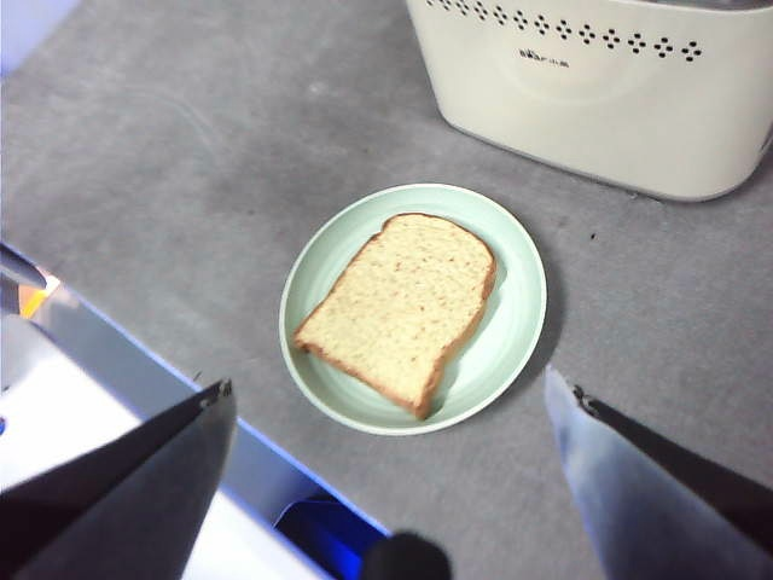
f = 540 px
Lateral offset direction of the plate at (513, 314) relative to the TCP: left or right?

right

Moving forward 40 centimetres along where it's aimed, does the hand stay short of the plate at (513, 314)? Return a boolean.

False

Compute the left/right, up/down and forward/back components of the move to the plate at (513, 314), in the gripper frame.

8.5 centimetres to the right, 8.6 centimetres down, 24.0 centimetres forward

